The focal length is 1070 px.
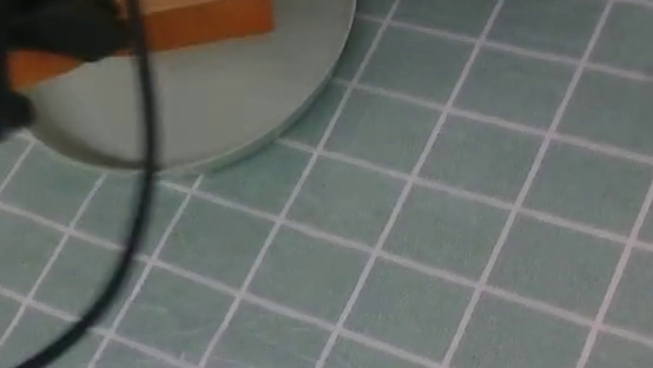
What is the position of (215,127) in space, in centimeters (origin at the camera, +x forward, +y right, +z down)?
(51.7, -5.4, -2.7)

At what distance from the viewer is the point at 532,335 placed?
431mm

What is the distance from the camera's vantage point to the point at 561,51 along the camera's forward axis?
501 millimetres

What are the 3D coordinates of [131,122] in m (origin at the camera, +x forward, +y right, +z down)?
(0.530, -0.097, -0.031)

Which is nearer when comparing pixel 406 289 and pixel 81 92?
pixel 406 289

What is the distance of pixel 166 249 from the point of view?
19.27 inches

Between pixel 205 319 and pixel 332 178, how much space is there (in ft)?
0.286

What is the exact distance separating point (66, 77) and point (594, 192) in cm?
27.2

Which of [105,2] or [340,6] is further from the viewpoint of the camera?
[340,6]

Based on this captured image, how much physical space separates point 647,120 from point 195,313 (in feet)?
0.696

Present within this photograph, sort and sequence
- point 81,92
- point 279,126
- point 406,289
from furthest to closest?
point 81,92 > point 279,126 > point 406,289

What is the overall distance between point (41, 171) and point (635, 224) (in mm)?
282

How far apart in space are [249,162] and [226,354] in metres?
0.098

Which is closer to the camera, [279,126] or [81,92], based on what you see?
[279,126]

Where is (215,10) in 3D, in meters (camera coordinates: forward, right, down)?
(0.507, -0.053, -0.082)

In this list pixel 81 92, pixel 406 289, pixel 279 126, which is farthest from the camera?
pixel 81 92

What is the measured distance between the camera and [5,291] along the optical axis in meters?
0.497

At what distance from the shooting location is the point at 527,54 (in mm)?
504

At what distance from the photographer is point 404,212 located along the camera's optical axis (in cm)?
47.3

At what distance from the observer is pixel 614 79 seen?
0.487m

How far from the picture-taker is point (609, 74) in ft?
1.603

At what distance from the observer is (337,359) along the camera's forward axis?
0.443 m

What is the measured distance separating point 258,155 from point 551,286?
0.150 metres
